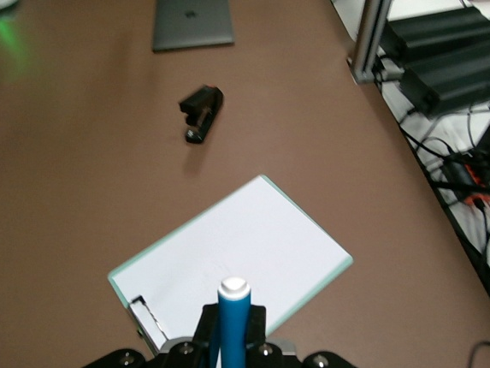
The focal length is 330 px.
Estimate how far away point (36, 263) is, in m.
0.518
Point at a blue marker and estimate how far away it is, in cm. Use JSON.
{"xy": [233, 291], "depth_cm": 15.8}
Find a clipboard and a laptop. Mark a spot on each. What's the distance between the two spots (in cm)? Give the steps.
Clipboard: pixel (254, 235), depth ≈ 53.4 cm
Laptop: pixel (185, 23), depth ≈ 89.8 cm
Difference in the image plane ≈ 58.0 cm
Depth difference = 89.8 − 53.4 = 36.4 cm
Distance = √(difference in the image plane² + depth difference²) = √(58.0² + 36.4²) = 68.5 cm
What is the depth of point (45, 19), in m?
0.951
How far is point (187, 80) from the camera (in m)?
0.772
